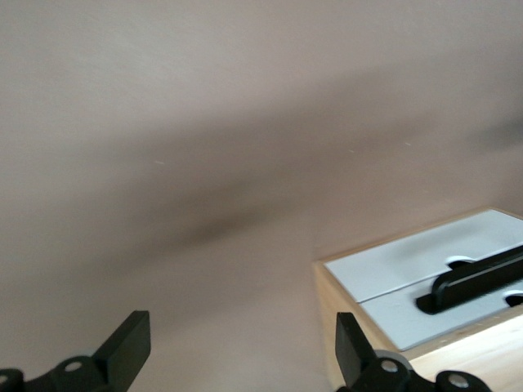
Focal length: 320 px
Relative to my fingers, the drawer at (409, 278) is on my right.
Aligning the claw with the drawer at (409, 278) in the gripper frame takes 20.1 centimeters to the right and 6.4 centimeters down.
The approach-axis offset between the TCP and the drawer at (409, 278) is 24.6 centimeters.
